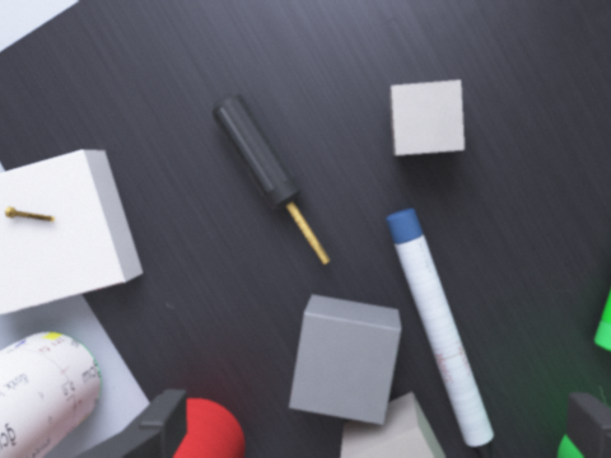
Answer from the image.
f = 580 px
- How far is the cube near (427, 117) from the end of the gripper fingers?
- around 14.4 centimetres
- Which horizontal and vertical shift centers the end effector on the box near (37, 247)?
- left 15.5 centimetres / up 2.7 centimetres
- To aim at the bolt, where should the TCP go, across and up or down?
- left 16.3 centimetres / up 4.3 centimetres
